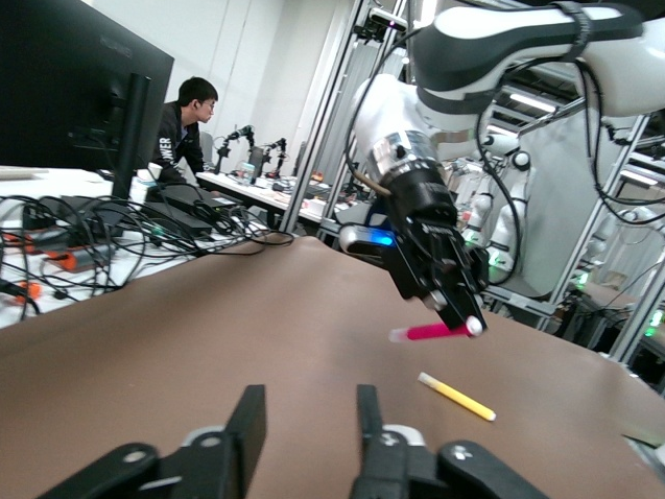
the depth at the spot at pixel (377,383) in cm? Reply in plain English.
It's 58.8 cm away.

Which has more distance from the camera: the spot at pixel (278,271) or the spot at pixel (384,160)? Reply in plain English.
The spot at pixel (278,271) is more distant.

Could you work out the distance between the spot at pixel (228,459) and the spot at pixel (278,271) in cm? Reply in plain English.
Close to 79.3 cm.

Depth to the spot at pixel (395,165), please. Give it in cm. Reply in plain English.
About 44.9 cm from the camera.

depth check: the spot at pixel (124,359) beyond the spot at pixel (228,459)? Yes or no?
yes

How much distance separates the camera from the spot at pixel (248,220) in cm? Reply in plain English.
Close to 110.2 cm.

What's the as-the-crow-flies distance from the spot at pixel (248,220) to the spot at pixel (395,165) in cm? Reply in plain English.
The distance is about 71.7 cm.

